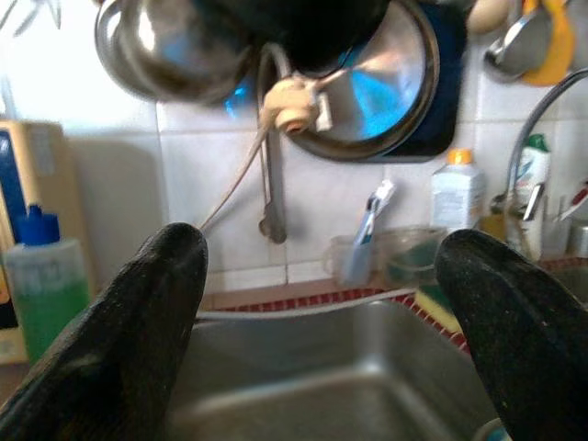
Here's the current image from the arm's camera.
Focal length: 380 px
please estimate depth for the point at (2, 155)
37.0cm.
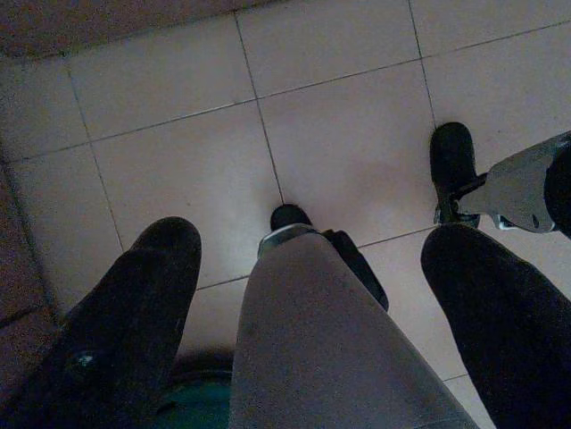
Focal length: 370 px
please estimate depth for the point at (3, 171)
57.2cm.
